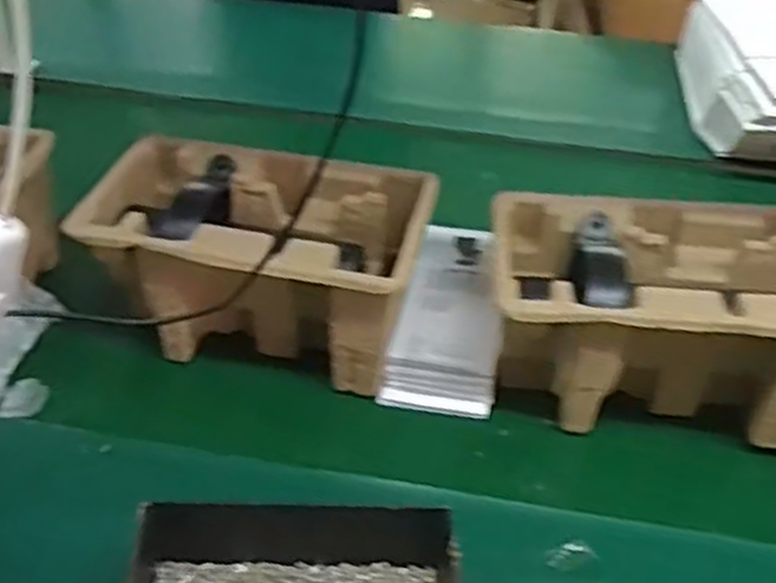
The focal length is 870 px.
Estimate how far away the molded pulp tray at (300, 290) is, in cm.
62.2
